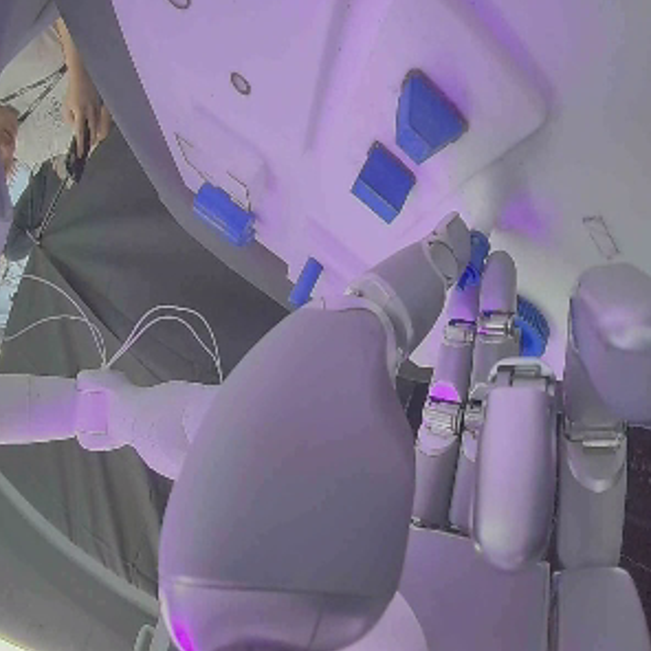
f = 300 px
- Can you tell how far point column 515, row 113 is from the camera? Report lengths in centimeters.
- 6.6 cm.
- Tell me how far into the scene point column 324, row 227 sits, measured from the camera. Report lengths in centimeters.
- Approximately 22.3 cm.
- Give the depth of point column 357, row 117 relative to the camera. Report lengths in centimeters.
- Looks like 11.2 cm.
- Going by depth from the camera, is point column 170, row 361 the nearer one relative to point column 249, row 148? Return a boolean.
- false
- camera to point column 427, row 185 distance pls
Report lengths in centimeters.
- I'd say 11.6 cm.
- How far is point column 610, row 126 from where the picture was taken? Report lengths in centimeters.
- Close to 5.1 cm.
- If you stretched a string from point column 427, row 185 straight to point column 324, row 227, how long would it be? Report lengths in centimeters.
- I get 11.7 cm.
